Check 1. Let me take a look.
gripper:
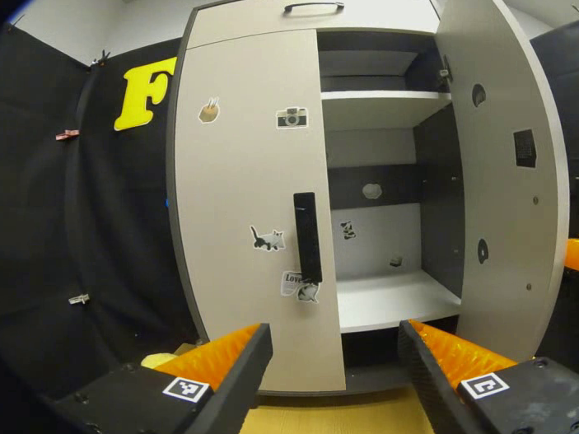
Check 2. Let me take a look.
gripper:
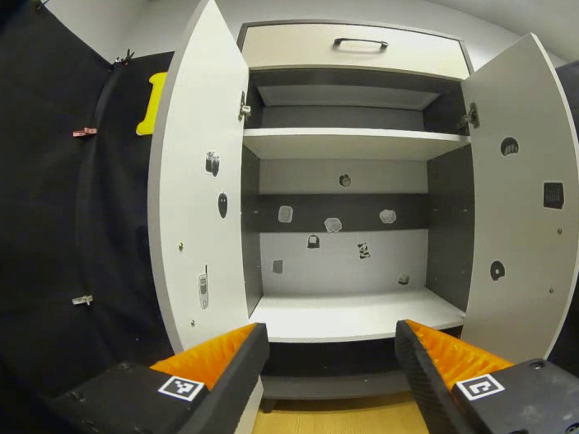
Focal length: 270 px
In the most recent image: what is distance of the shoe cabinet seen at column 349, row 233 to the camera about 0.772 m
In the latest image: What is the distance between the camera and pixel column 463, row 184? about 0.496 m
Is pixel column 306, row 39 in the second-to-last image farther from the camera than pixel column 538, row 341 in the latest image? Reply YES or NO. YES
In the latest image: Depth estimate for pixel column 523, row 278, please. about 0.270 m
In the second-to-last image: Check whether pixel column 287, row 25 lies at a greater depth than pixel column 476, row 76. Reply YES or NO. YES
